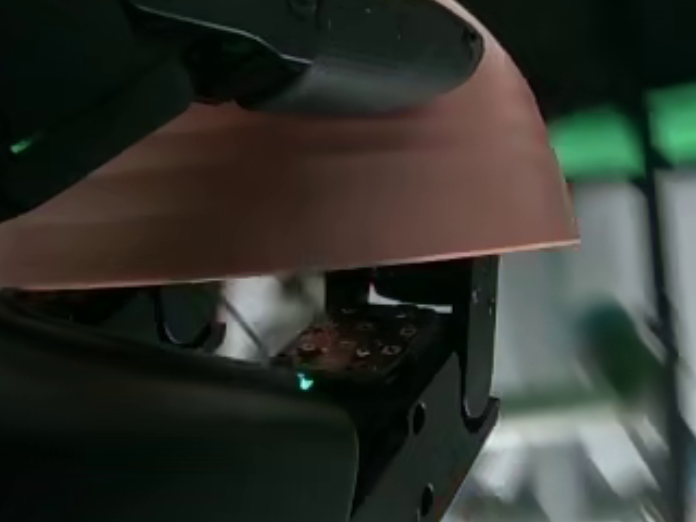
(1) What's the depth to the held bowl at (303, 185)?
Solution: I'd say 119mm.
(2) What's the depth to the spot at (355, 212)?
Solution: I'd say 119mm.
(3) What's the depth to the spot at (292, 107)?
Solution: I'd say 104mm.
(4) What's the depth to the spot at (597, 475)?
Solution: I'd say 1551mm.
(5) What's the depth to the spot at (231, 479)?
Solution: I'd say 75mm.
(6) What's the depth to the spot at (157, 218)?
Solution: I'd say 119mm.
